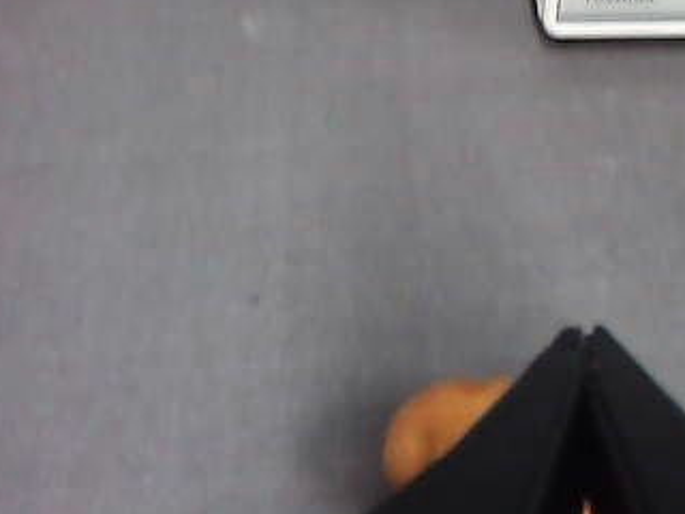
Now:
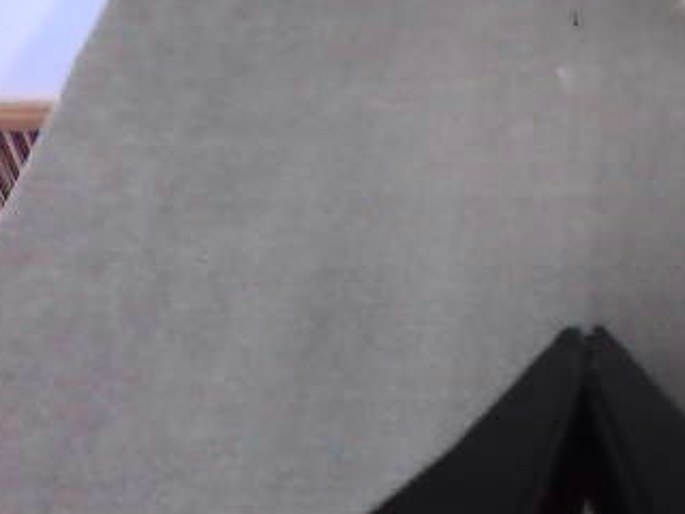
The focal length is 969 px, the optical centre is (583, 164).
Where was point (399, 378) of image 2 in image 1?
[54, 366]
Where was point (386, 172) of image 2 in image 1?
[33, 136]
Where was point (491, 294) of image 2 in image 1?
[169, 263]
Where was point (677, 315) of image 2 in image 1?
[385, 269]
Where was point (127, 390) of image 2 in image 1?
out of view
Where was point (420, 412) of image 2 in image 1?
[83, 401]
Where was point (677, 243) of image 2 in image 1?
[383, 194]
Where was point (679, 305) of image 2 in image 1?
[387, 257]
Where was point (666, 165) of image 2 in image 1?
[369, 116]
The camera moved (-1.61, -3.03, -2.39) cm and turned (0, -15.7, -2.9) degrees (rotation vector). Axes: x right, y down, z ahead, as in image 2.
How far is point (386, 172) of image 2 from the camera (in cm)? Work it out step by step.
In image 1: (33, 136)
Lens distortion: small
Corrected for the turn = (33, 136) rotated by (0, 15.7, 2.9) degrees = (345, 120)
Disparity in y = 120 - 172 = -52 px
Pixels from centre = 120 - 164 = -44 px
Depth = (focal length × move down - pixels from centre × move ahead) / disparity = (969 × (-3.03) - (-44) × (-2.39)) / (-52) = (-2936.07 - 105.16) / (-52) = -3041.23 / (-52) = 58.5 cm
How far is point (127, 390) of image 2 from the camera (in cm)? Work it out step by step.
In image 1: out of view, so can't triangulate
Depth by eye ≈ 50.3 cm
